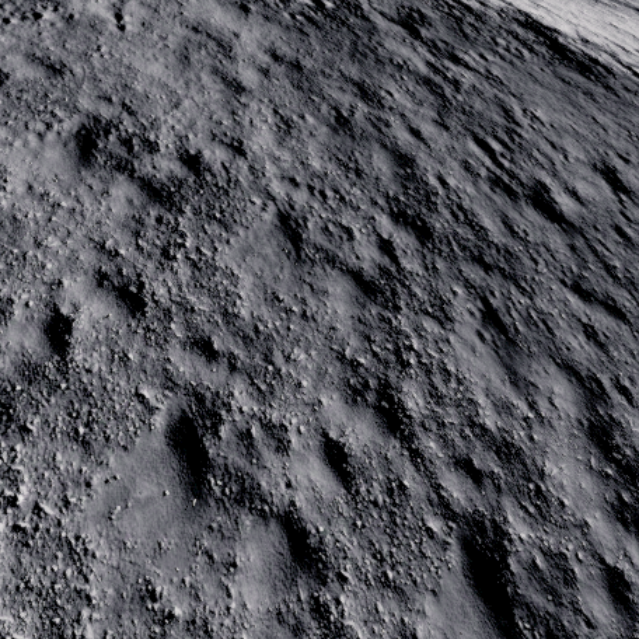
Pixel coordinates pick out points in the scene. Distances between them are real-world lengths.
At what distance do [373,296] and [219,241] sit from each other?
2.83 metres

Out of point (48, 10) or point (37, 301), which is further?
point (48, 10)

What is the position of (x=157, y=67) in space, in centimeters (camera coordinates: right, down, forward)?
(-370, -576, 942)

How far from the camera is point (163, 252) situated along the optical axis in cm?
695

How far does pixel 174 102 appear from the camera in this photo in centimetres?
897

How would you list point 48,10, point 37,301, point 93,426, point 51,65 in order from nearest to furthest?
point 93,426 → point 37,301 → point 51,65 → point 48,10

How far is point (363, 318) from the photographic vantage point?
7626 mm

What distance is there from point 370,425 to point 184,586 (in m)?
3.10

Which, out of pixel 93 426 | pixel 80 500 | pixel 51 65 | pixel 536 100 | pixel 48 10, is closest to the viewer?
pixel 80 500

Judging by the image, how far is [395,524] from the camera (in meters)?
6.19

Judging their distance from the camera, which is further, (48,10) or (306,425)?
(48,10)

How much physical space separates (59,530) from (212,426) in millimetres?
1996

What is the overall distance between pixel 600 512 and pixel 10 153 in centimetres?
1082

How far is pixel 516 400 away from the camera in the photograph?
7.81 meters

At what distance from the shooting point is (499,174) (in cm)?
1107

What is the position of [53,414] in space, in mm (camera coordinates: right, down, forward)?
(-3271, 1152, 5318)

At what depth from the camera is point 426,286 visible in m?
8.50

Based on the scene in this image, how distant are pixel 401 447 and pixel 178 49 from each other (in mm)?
10075

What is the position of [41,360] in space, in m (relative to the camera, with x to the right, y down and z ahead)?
(-3.62, 0.53, 5.54)

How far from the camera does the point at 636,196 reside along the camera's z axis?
12.2 meters

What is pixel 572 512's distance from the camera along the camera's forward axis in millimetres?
7136

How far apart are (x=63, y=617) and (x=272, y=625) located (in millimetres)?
2158
